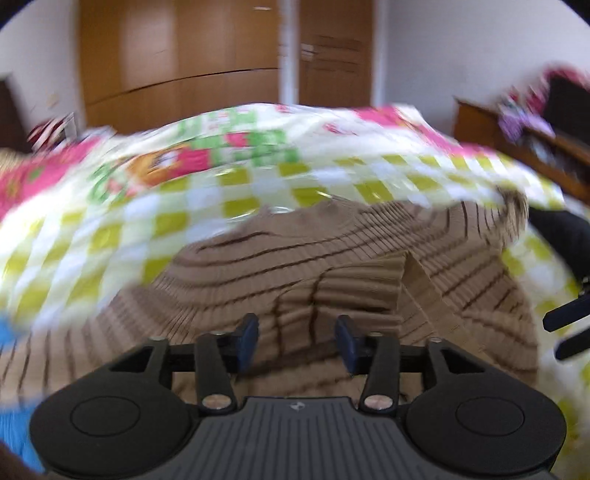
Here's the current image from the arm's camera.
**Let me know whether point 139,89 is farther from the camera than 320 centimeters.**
Nope

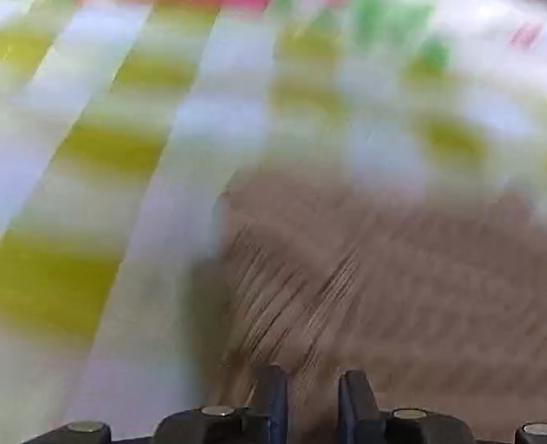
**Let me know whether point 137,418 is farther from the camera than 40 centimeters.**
Nope

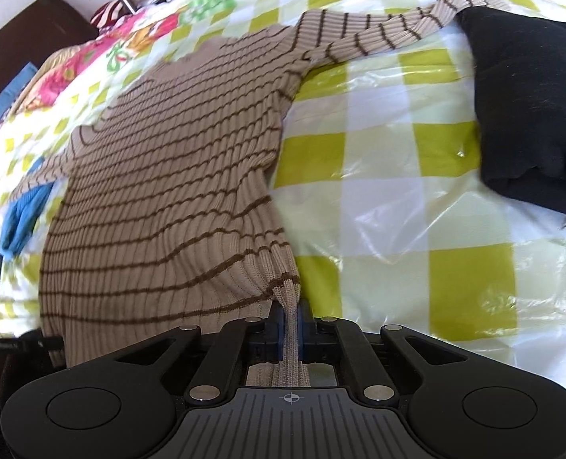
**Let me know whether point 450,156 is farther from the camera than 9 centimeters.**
Yep

